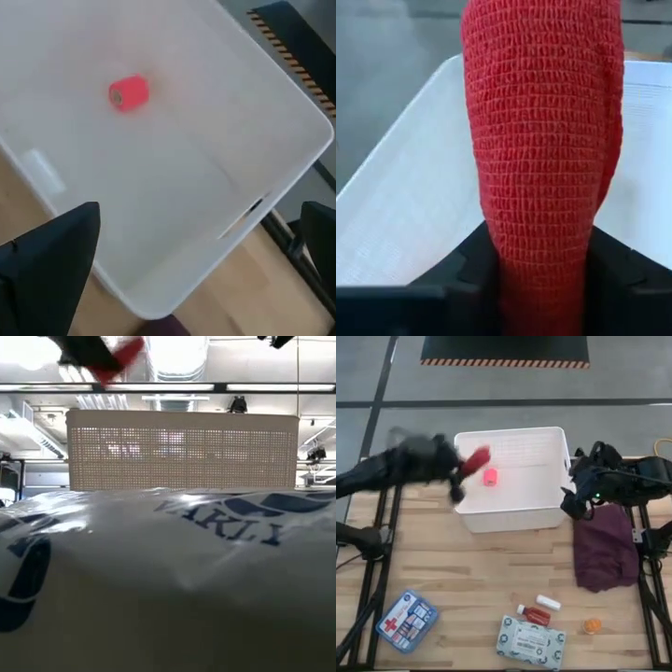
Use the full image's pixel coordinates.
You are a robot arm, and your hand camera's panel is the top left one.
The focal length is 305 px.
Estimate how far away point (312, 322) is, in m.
0.48
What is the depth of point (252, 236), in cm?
50.8
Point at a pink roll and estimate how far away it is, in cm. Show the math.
Location: (128, 93)
Edge pixels: (110, 101), (149, 86)
Span in the image = sqrt((149 - 110)^2 + (101 - 86)^2) = 42 px
True span ≈ 6.9 cm
Depth = focal length * true span / span in the image = 305 * 6.9 / 42 = 50.1 cm
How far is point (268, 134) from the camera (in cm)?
42.2
